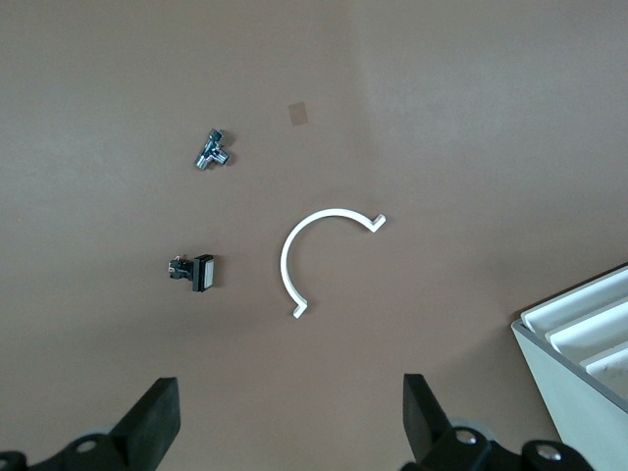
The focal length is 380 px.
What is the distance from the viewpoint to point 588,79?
53.5 centimetres

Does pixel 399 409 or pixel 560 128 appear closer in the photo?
pixel 560 128

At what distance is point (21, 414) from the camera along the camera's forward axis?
0.609 metres

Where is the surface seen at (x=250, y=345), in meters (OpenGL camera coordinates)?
(-0.104, -0.166, -0.595)

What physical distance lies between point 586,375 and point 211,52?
0.624 metres

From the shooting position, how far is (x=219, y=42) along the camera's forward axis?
1.718ft

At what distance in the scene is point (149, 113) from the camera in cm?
53.8

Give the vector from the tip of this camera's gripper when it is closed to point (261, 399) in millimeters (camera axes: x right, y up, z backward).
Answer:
(-79, -195, -445)

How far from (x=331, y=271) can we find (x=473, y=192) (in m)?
0.241

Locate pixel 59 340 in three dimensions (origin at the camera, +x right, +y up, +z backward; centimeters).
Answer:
(-40.4, -15.7, -59.1)

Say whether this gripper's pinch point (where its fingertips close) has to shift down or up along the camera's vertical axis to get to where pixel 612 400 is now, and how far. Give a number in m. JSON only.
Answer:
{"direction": "down", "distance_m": 0.101}

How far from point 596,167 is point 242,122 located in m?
0.520

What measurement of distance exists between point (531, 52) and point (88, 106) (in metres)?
0.630

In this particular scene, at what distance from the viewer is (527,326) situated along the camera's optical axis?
0.570 meters

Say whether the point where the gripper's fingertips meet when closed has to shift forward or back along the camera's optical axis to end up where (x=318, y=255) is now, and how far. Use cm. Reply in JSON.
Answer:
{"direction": "forward", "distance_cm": 40.9}

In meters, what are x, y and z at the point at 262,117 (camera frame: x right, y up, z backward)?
(-0.078, 0.174, -0.540)

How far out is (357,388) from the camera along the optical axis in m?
0.608

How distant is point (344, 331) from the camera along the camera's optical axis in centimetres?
59.3

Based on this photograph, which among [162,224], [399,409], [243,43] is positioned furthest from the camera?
[399,409]

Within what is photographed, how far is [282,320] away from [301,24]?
0.429 metres

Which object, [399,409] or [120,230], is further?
[399,409]

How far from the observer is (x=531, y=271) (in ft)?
1.901

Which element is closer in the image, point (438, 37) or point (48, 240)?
point (438, 37)

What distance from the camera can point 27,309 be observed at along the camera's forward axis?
1.912ft

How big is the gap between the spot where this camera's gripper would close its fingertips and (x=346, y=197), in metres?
0.418

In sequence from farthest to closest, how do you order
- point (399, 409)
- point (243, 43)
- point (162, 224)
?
point (399, 409)
point (162, 224)
point (243, 43)

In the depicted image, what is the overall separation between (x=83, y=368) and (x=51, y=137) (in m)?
0.356
